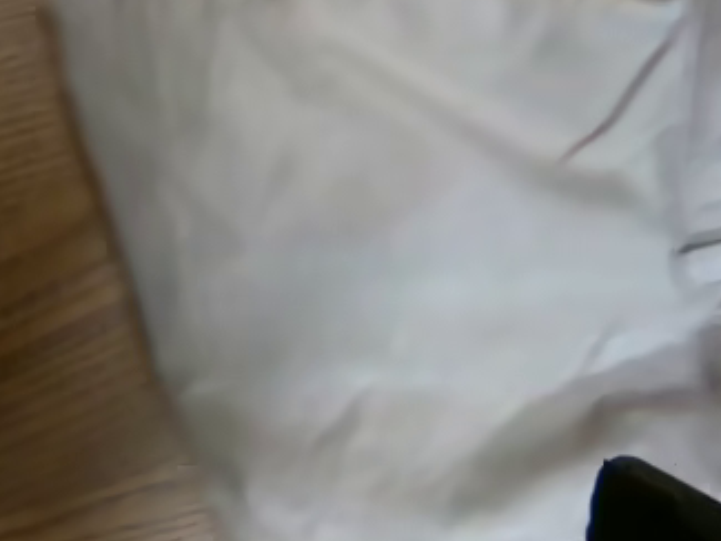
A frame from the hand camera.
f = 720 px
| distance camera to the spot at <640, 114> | 34 centimeters |
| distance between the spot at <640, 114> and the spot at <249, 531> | 25 centimeters |
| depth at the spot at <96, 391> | 28 centimeters |
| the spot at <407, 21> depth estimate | 29 centimeters |
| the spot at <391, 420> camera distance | 32 centimeters |
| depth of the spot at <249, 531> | 31 centimeters |
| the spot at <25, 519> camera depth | 28 centimeters |
